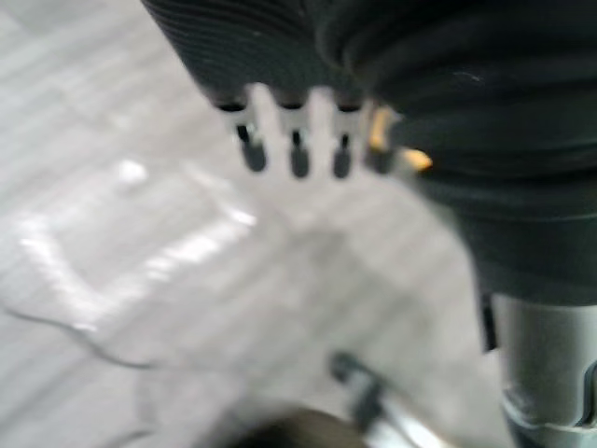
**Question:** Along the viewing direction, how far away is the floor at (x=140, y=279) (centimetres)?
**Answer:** 62 cm.

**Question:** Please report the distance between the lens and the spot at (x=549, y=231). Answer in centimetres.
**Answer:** 11 cm.

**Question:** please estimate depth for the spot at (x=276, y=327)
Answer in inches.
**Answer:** 23 in.

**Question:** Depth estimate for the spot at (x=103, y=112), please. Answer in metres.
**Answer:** 0.78 m.

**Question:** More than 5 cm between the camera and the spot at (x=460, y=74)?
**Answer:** Yes.

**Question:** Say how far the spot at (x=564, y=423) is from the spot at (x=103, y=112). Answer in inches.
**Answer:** 41 in.

